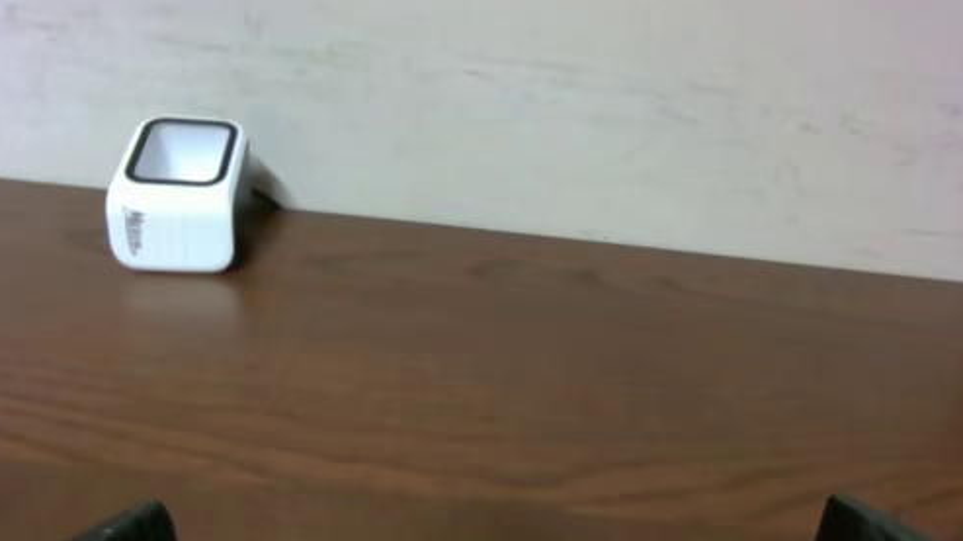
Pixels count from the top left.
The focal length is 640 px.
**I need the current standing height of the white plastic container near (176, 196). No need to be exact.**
Around 88 millimeters.

